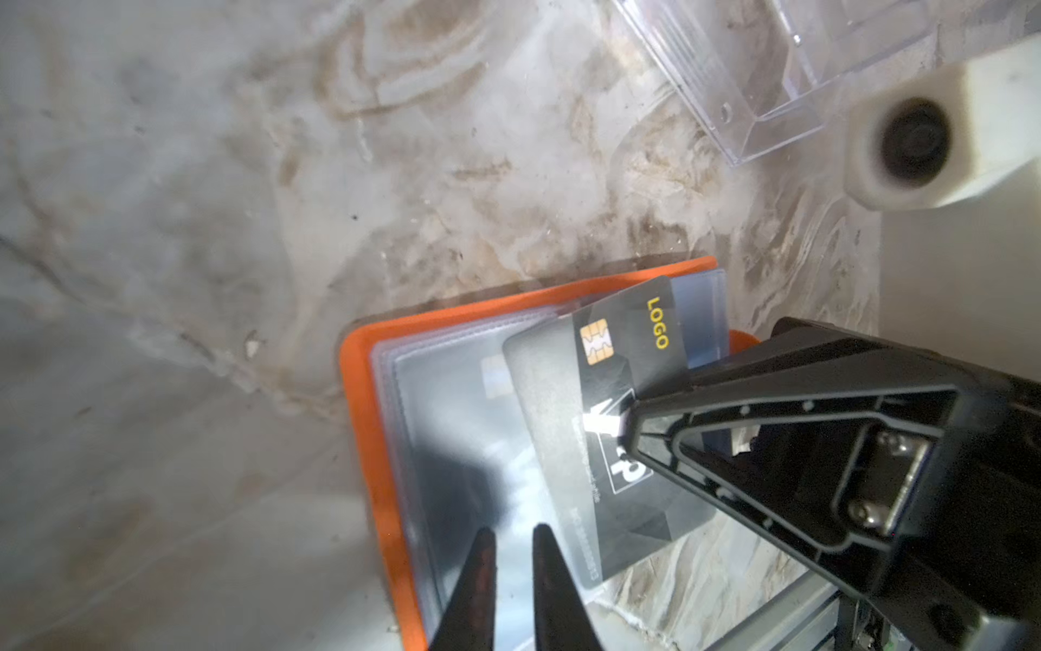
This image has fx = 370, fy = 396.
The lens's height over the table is 10 cm.
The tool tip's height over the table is 2 cm.
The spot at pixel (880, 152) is 5 cm above the table.
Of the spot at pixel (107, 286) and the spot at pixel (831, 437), the spot at pixel (107, 286) is lower.
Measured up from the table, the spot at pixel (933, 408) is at 7 cm.
